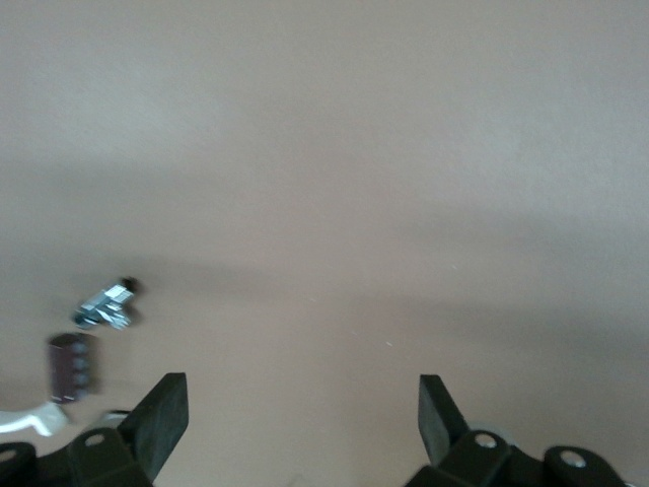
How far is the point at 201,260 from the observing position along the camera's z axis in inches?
14.37

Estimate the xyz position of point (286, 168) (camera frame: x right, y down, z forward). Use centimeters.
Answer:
(-3.6, -7.0, 34.7)

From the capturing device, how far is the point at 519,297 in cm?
37.2

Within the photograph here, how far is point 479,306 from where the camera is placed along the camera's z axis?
37.3cm

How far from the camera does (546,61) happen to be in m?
0.328

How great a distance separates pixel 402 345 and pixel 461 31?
0.283m

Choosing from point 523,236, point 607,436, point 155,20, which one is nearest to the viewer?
point 155,20

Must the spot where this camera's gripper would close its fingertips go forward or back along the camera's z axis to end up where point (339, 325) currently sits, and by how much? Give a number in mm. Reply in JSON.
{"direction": "forward", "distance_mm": 213}

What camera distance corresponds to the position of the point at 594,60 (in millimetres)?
328

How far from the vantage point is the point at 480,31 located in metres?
0.323

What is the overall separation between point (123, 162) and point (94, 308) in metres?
0.134

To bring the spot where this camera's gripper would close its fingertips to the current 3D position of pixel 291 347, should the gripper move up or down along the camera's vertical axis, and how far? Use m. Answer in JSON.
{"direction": "down", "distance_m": 0.035}

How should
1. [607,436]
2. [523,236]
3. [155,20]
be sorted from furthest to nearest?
1. [607,436]
2. [523,236]
3. [155,20]

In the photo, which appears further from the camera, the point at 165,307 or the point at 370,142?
the point at 165,307

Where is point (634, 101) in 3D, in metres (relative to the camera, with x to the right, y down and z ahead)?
(0.263, -0.125, 0.335)

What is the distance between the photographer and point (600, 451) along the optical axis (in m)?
0.406

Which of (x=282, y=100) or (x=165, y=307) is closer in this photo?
(x=282, y=100)

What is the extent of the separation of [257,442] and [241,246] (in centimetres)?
20.8

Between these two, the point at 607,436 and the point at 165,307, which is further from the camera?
the point at 607,436

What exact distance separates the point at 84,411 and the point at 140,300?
0.138 metres

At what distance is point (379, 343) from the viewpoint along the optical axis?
1.251 feet

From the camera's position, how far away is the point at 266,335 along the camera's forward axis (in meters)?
0.380

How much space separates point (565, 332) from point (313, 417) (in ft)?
0.859

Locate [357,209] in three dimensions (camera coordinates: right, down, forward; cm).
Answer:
(2.7, -3.5, 35.5)

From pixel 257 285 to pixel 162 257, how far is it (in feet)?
0.299

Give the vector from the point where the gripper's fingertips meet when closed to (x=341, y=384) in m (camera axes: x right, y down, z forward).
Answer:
(0.024, 0.073, 0.226)

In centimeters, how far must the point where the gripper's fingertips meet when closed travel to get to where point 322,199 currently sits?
21.6
